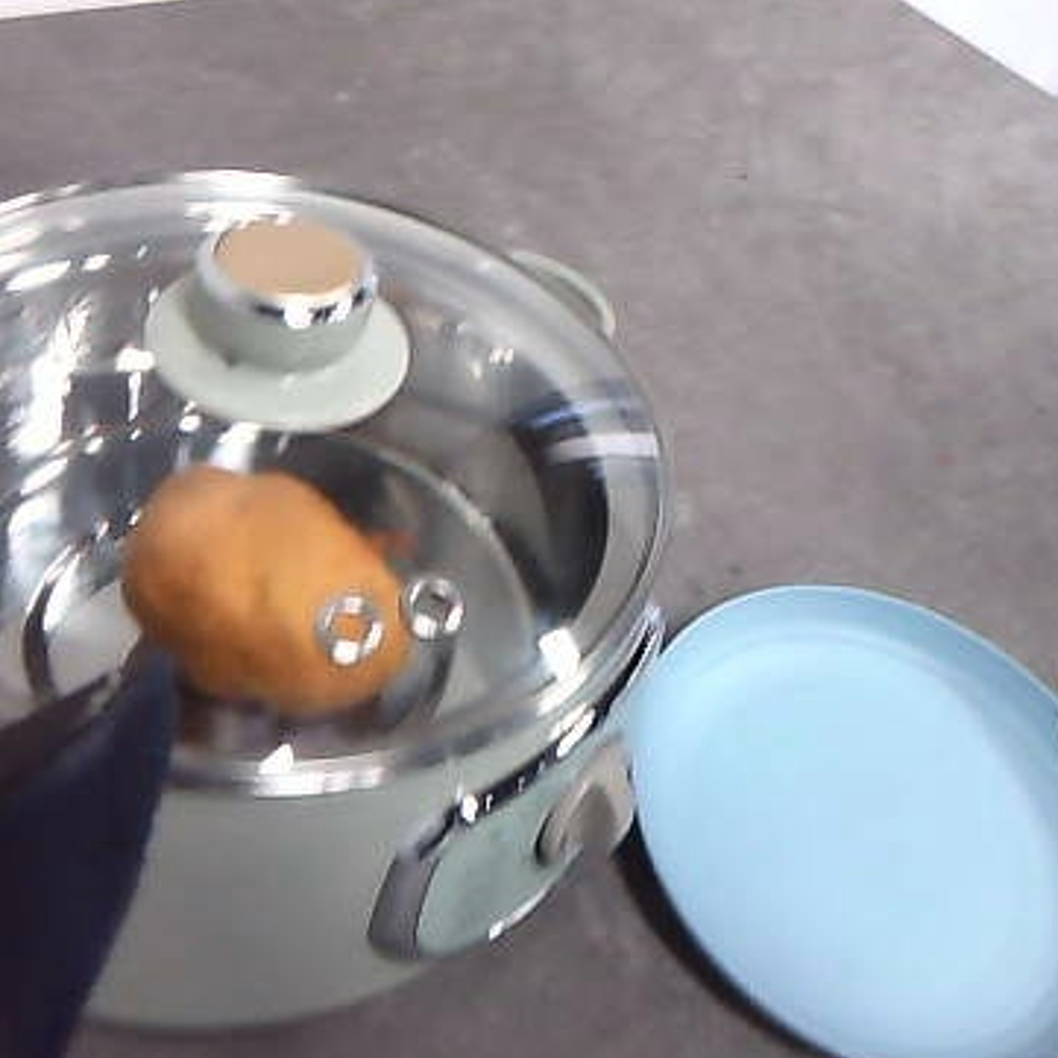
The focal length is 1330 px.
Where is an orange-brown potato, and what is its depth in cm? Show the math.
Position in the image: (259, 587)
Endpoints: (154, 498), (373, 693)
Span in the image = √((373 - 154)² + (693 - 498)²) = 293 px
Actual span ≈ 8.7 cm
Distance from the camera = focal length · actual span / span in the image = 1330 · 8.7 / 293 = 39.5 cm
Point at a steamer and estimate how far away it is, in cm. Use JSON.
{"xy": [259, 918], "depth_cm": 33.3}
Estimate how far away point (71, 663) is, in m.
0.423
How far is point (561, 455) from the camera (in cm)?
45.4
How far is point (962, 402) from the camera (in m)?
0.725
